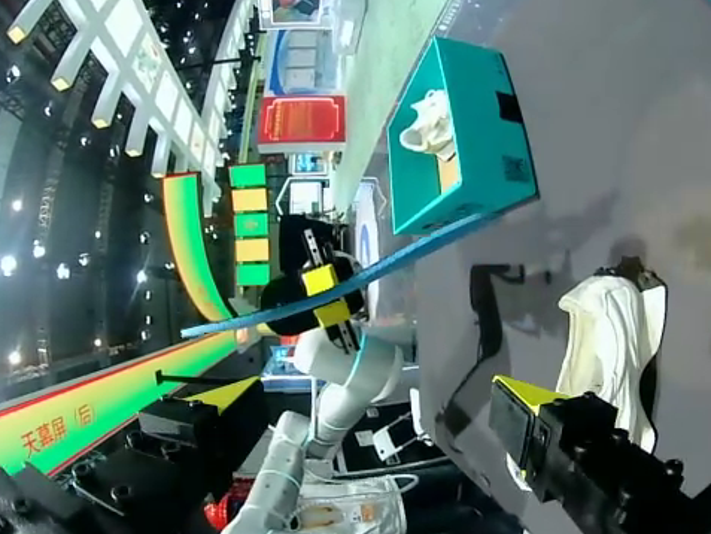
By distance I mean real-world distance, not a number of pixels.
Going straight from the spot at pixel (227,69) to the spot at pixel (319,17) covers 3.26 m.
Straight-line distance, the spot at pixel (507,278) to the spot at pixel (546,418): 0.51 m.
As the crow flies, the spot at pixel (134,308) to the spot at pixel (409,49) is 7.32 m.
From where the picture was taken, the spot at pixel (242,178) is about 7.63 m away.
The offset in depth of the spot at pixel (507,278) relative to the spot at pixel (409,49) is -2.42 m.
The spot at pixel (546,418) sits 0.07 m from the camera.
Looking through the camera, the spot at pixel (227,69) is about 7.16 m away.
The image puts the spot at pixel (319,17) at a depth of 5.50 m.
